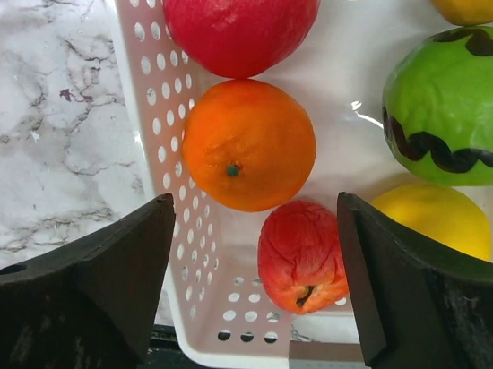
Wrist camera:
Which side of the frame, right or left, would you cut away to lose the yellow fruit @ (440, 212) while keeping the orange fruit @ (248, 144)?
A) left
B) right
B)
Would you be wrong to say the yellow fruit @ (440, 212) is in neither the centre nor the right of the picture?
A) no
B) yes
B)
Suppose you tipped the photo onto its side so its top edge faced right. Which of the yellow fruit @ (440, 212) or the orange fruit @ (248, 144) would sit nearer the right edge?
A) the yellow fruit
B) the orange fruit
B)
